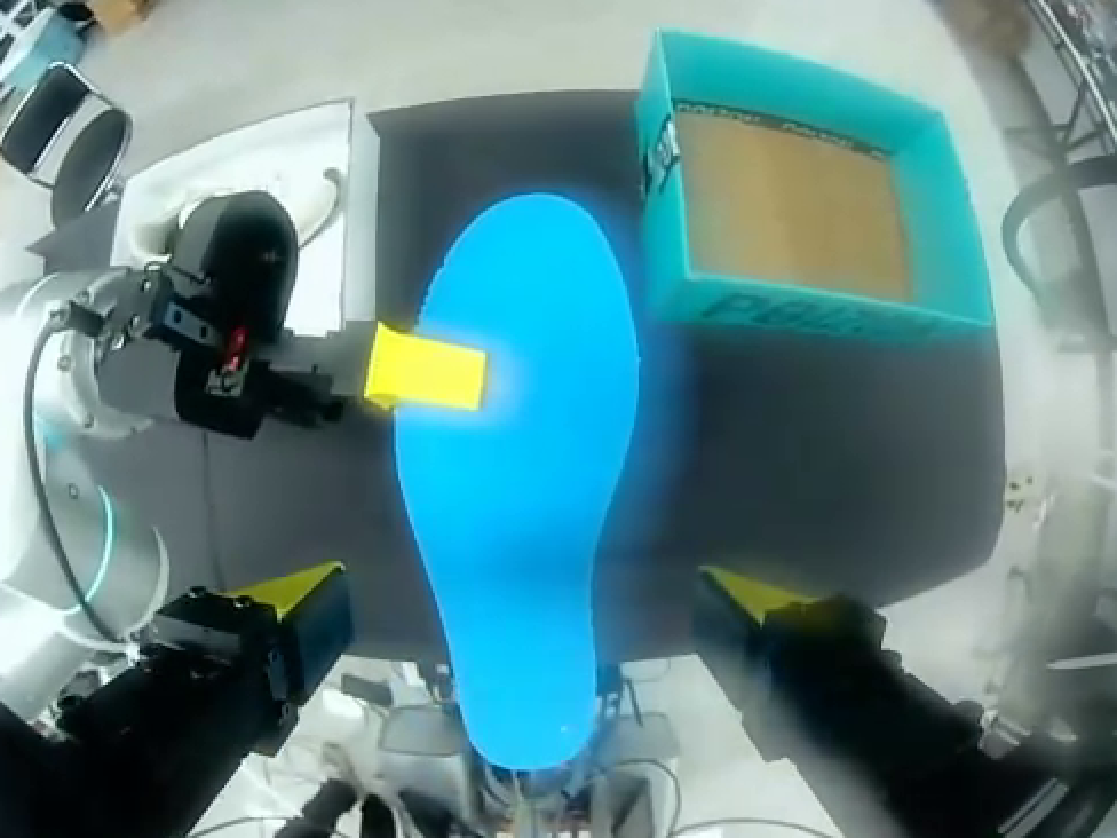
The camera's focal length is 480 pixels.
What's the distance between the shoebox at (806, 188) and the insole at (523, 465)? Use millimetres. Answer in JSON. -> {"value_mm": 575}
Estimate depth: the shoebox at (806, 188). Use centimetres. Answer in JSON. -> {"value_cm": 51}
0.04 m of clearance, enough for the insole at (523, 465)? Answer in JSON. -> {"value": false}
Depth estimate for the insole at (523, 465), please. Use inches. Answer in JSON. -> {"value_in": 7}
